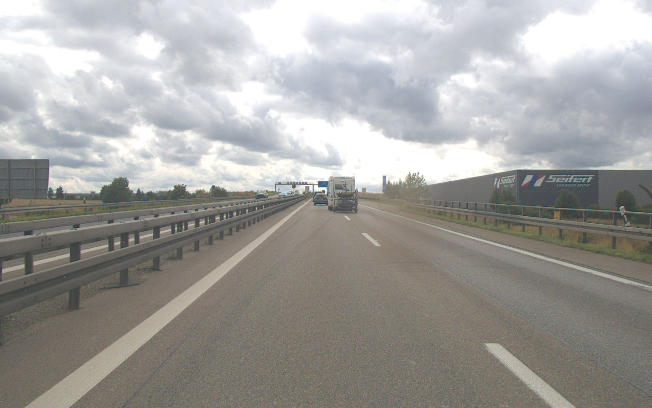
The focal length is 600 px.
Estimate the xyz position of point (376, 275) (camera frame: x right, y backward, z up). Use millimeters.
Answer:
(958, -11359, -1295)

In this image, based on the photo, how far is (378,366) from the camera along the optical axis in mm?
5399

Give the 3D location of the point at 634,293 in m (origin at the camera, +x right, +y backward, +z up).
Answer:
(4.93, -9.54, -1.36)

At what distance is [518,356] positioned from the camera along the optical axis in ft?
19.0

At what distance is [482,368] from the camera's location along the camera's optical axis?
5.36 m

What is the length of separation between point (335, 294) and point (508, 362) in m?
3.93

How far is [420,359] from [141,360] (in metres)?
2.58

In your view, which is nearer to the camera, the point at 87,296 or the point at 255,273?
the point at 87,296

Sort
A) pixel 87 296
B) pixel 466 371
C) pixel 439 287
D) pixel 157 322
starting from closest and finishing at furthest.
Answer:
1. pixel 466 371
2. pixel 157 322
3. pixel 87 296
4. pixel 439 287

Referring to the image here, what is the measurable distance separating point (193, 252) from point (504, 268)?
25.2 ft

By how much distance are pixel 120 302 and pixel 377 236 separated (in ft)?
46.6

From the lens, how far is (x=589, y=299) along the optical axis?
897 centimetres

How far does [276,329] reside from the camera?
6820mm

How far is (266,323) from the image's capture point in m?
7.16

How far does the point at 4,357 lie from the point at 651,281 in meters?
10.6

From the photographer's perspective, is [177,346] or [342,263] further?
[342,263]

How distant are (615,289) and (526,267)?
291cm

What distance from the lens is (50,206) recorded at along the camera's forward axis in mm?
42262

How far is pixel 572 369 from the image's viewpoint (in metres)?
5.36

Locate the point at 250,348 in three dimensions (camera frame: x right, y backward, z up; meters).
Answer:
(-0.75, -6.00, -1.37)

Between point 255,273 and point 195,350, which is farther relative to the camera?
point 255,273

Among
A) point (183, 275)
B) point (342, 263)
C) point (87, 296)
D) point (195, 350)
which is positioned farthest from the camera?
point (342, 263)

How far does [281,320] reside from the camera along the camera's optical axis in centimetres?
725
